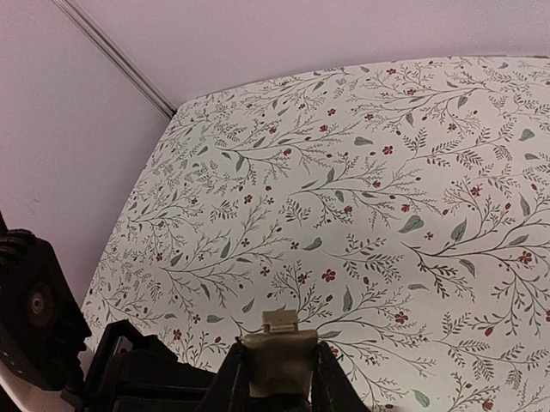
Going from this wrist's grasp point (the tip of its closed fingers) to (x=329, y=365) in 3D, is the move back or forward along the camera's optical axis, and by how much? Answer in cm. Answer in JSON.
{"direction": "back", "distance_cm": 1.9}

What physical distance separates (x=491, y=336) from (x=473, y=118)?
30.5cm

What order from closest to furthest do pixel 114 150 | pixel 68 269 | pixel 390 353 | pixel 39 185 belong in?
pixel 390 353 → pixel 39 185 → pixel 68 269 → pixel 114 150

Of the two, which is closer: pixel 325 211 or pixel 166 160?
pixel 325 211

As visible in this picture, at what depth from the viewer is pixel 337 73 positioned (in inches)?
21.62

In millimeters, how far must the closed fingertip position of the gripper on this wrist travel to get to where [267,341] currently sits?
12

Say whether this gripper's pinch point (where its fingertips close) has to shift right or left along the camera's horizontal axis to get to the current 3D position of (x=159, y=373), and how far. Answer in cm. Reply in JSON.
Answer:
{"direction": "left", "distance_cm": 5.1}

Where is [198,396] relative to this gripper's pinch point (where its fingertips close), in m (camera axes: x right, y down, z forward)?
(-0.033, 0.027, 0.007)

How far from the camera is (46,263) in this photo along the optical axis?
7.3cm

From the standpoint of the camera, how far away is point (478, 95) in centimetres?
37.0

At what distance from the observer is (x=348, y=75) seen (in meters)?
0.531

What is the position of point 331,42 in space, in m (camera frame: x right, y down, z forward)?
(0.111, -0.326, 0.524)

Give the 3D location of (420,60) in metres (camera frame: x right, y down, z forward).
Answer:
(0.273, -0.272, 0.464)

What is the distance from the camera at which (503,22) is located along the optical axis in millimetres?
341

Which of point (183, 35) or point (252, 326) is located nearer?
point (252, 326)

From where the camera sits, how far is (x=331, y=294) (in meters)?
0.340

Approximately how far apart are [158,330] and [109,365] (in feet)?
1.201

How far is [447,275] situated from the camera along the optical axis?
285mm

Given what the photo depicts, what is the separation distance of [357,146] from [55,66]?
28.66 inches

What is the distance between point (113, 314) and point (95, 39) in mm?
694

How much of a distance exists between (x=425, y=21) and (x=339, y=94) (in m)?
0.222

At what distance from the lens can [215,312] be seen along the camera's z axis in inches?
15.88

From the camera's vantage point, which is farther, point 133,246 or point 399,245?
point 133,246

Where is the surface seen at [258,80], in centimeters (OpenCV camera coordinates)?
(-4.4, -30.3, 67.5)

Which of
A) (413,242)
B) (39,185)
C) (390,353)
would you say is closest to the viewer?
(390,353)

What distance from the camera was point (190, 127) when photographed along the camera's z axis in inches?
28.03

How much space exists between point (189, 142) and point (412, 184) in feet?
1.685
